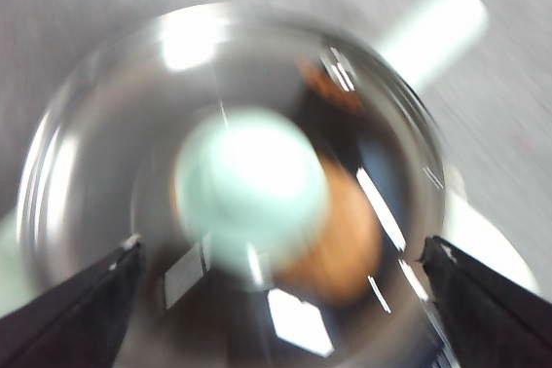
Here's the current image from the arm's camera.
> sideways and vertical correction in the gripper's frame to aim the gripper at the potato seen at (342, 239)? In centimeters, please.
Right: 2.1cm, down: 2.5cm
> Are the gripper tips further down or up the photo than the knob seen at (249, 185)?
Down
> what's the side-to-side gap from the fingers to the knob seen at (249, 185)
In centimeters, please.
Left: 1.2cm
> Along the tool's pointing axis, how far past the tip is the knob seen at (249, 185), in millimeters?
Roughly 18mm
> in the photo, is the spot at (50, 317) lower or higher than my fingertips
Lower
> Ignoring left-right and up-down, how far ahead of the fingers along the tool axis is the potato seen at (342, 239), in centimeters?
Roughly 4.7cm
